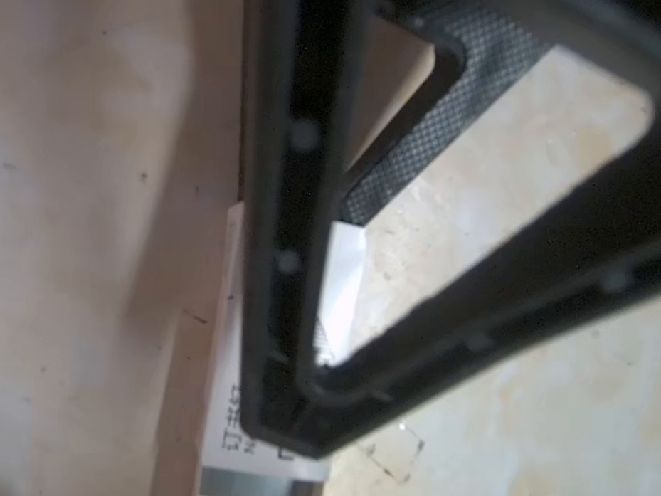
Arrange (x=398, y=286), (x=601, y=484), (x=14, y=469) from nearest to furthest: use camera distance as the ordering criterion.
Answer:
(x=14, y=469)
(x=398, y=286)
(x=601, y=484)

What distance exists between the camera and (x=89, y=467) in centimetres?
10.2

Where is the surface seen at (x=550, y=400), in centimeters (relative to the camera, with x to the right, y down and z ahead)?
(6.1, 4.2, 15.1)

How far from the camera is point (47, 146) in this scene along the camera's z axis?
0.101m

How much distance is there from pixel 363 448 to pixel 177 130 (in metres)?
0.090

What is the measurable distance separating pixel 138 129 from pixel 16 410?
67 mm

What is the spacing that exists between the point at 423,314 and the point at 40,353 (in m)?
0.086

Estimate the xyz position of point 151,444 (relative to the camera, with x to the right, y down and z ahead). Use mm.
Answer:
(-43, 44, 108)

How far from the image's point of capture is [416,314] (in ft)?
0.217

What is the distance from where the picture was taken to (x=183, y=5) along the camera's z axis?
0.113 metres

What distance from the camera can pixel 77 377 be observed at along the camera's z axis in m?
0.102

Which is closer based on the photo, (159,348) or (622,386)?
(159,348)

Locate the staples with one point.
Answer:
[254,488]

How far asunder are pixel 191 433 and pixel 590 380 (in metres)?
0.117

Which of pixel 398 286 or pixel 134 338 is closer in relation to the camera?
pixel 134 338

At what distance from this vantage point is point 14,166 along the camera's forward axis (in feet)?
0.322

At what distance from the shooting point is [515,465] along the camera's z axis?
146 mm

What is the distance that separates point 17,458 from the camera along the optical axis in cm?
9.6

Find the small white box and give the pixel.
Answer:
(233, 431)
